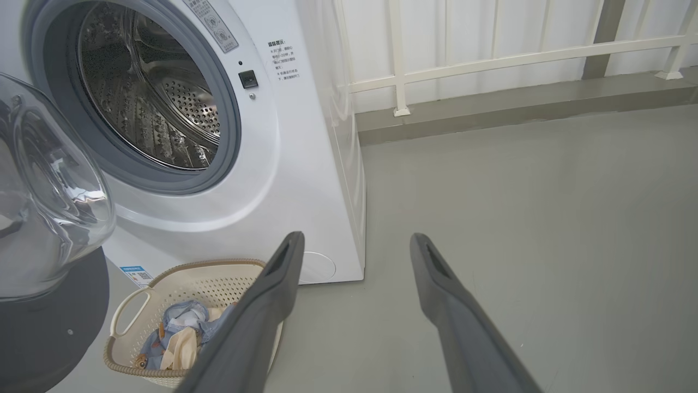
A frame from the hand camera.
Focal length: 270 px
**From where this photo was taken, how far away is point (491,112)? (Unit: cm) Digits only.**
105.9

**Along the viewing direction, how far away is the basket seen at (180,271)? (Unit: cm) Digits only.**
58.0

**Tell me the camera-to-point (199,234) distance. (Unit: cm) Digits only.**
53.7

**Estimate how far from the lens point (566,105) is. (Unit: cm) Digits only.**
101.0

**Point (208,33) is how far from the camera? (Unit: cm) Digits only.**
34.0

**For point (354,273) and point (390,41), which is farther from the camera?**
point (390,41)

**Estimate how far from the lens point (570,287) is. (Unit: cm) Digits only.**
50.3

